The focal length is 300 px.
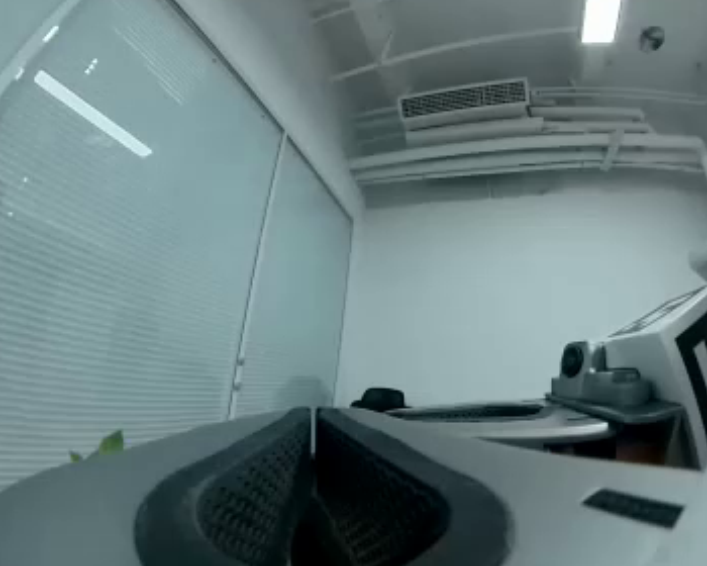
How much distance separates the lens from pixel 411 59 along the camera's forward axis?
204.1cm

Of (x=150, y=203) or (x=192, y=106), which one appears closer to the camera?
(x=150, y=203)

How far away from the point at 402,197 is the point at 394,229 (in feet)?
1.06

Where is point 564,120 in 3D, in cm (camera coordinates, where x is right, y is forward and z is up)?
(157.7, 186.3, 114.4)

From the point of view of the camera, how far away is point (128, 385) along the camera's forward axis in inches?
28.77

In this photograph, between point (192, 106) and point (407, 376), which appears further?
point (407, 376)

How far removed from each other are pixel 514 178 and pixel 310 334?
2.03 m

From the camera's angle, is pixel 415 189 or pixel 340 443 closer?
pixel 340 443

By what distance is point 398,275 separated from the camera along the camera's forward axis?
89.82 inches

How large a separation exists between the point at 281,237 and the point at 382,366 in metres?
1.14

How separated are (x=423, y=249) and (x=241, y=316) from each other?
5.023 ft

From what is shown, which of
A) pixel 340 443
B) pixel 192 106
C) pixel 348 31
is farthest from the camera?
pixel 348 31

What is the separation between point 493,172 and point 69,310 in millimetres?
2552

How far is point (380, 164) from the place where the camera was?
7.693 feet

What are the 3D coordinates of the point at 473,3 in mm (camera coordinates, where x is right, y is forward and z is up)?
(875, 1538, 1842)

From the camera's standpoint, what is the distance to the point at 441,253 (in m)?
2.26

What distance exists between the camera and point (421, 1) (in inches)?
62.36

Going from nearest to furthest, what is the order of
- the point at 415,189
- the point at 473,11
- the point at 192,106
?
the point at 192,106, the point at 473,11, the point at 415,189

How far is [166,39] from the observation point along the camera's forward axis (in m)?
0.79

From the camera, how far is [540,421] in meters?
0.15

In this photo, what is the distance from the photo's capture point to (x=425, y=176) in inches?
91.24

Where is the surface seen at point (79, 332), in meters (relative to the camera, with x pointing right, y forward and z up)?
(-0.701, 0.604, -0.144)

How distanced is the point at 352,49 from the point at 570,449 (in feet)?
8.77
